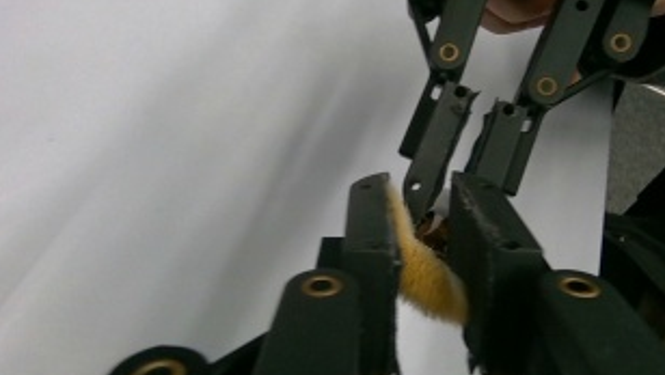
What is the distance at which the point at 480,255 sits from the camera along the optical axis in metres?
0.08

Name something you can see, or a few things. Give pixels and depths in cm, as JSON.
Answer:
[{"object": "soft yellow bristles", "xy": [430, 281], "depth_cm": 8.5}]

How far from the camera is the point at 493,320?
7.5 centimetres

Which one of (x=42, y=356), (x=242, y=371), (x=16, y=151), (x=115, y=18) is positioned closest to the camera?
(x=242, y=371)

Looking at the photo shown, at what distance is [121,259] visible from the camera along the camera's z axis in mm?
227

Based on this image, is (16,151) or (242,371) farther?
(16,151)

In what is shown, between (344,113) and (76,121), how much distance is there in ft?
0.46

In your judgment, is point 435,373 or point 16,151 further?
point 16,151

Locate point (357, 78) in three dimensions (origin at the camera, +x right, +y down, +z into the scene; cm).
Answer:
(1.6, -6.8, 29.2)

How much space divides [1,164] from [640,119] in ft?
4.34

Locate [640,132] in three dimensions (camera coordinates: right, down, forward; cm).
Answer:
(78.8, -14.1, 111.9)

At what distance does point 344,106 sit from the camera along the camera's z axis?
11.09 inches

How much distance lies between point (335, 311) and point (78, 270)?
0.20m

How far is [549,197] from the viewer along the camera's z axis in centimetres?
27.4

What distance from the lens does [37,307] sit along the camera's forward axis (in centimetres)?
21.4

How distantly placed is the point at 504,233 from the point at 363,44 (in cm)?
25.1

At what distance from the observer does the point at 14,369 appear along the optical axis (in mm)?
203

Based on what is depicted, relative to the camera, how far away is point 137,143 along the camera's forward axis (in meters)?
0.25
